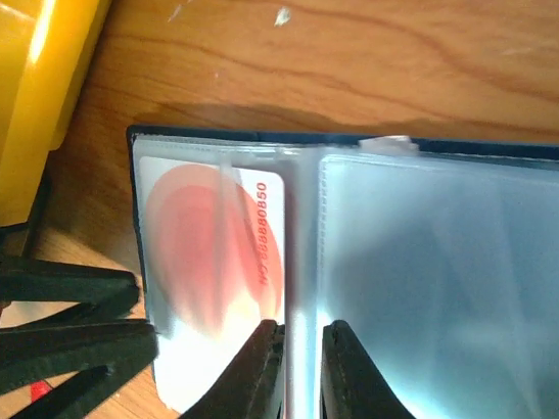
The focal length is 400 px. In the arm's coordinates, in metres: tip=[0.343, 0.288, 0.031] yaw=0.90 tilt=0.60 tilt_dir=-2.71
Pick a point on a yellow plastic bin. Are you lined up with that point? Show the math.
Yellow plastic bin: at (41, 7)
Where the gripper would land, going straight down: (316, 328)
Offset right in the picture ≈ -0.062 m
Offset up in the picture ≈ 0.078 m
Picture right, in the arm's axes = (cos(yaw), sin(yaw)) = (cos(0.90), sin(0.90)) = (0.622, 0.783)
Picture up, in the arm's axes = (-sin(yaw), cos(yaw)) = (-0.783, 0.622)
Move = offset right × picture right + offset up × picture up = -0.062 × (0.622, 0.783) + 0.078 × (-0.783, 0.622) = (-0.100, 0.000) m
New position = tip + move = (0.343, 0.288) + (-0.100, 0.000) = (0.243, 0.288) m
Distance to move = √((-0.100)² + 0.000²) = 0.100 m
Lined up (within 0.02 m)? 0.100 ≥ 0.02, so no
